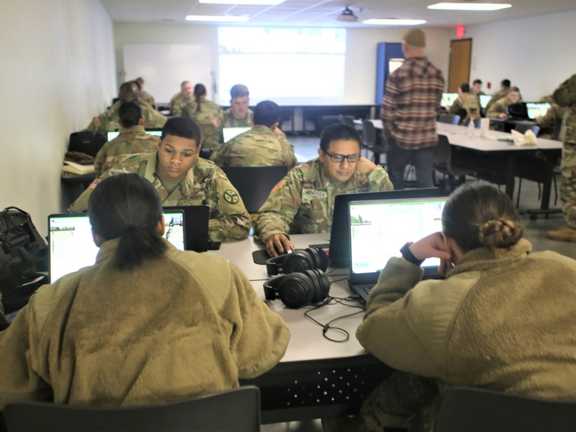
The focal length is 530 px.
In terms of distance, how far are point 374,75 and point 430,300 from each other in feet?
43.6

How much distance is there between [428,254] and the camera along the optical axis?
1.45m

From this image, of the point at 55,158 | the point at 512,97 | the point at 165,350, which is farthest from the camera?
the point at 512,97

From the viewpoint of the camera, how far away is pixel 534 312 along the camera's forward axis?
3.83 feet

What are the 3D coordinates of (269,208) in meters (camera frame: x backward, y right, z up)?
(-2.56, -0.09, 0.04)

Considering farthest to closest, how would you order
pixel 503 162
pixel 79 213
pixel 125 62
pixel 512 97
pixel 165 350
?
1. pixel 125 62
2. pixel 512 97
3. pixel 503 162
4. pixel 79 213
5. pixel 165 350

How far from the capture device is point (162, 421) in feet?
3.31

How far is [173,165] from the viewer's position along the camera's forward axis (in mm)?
2500

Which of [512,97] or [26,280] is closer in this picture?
[26,280]

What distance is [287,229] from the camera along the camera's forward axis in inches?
98.0

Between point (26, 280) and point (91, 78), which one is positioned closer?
point (26, 280)

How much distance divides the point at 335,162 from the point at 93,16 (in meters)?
6.23

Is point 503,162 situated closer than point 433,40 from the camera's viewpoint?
Yes

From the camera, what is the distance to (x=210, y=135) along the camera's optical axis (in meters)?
5.98

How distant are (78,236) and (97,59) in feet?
21.8

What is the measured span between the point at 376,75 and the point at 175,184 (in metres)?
12.1

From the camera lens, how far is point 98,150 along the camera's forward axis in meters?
4.68

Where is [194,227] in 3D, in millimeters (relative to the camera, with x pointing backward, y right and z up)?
(-2068, -363, -43)

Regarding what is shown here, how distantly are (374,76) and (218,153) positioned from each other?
10390 mm

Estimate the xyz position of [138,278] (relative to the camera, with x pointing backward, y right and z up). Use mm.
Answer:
(-1132, -318, -132)

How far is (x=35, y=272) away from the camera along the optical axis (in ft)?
6.53

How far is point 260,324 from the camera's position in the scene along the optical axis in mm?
1309

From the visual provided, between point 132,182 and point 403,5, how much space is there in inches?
332
